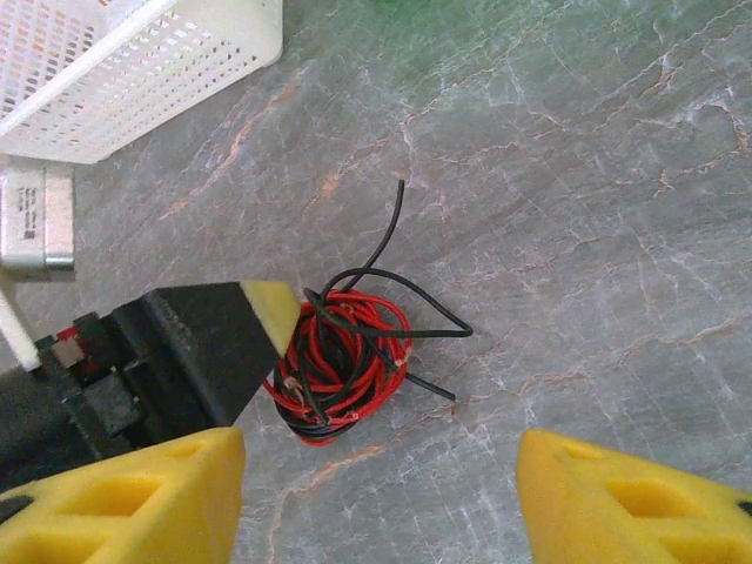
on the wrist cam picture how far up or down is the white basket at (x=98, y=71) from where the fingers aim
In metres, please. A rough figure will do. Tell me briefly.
About 0.06 meters up.
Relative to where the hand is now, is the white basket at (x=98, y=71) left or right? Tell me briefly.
Going by the photo, left.
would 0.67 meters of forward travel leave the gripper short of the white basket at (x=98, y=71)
No.
